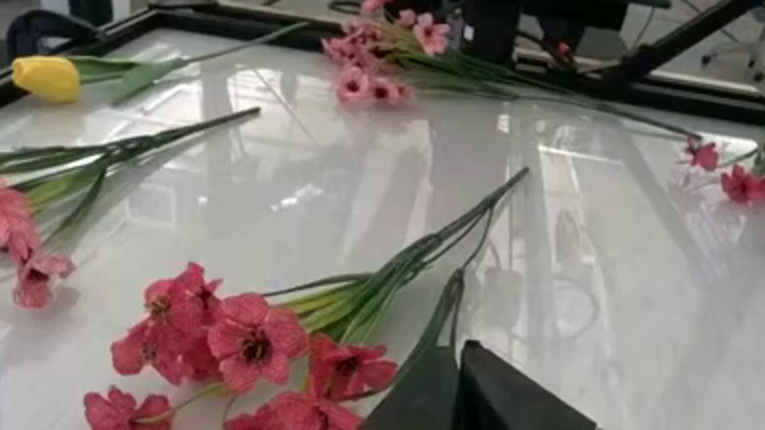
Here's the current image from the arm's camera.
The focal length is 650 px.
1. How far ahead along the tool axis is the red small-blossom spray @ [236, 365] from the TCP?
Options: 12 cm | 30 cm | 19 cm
12 cm
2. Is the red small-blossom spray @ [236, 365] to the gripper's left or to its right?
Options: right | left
left
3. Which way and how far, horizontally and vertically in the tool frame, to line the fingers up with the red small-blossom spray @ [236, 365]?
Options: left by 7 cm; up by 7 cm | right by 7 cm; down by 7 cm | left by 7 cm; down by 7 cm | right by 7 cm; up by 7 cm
left by 7 cm; down by 7 cm
